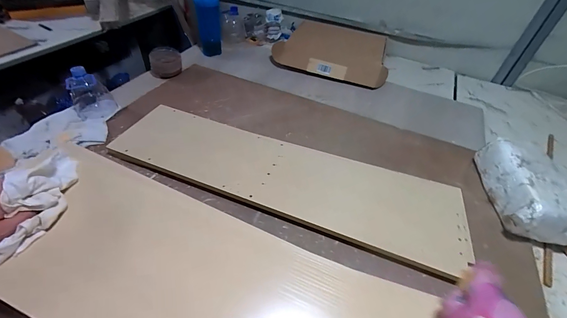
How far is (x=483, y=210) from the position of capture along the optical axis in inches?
25.64

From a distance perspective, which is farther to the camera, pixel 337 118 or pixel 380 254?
pixel 337 118

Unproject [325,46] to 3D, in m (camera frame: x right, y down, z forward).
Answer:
(0.162, -0.431, 1.050)

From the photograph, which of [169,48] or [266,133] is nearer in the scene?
[266,133]

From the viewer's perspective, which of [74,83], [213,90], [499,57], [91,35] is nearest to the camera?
[74,83]

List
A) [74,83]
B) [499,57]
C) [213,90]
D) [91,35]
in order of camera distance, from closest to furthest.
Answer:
[74,83], [213,90], [499,57], [91,35]

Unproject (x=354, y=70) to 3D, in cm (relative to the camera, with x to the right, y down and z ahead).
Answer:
(26.3, -32.9, 101.7)

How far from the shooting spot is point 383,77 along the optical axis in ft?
3.30

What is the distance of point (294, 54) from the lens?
1.08m

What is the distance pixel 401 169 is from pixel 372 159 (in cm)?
7.5

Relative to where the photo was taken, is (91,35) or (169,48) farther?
(91,35)

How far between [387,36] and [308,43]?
0.39m

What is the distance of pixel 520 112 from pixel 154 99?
4.168 ft

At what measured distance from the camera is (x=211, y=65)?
112.2cm

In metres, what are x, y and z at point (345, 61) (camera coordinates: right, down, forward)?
(0.233, -0.365, 1.026)

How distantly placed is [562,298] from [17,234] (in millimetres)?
909

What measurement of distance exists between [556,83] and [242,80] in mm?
1205

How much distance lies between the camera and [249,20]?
1304mm

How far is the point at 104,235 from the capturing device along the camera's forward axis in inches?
16.28

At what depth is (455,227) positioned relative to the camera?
0.57 m

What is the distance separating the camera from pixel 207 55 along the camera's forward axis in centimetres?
115.3

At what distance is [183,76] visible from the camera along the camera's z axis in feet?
3.35

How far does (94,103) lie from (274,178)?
0.59 meters
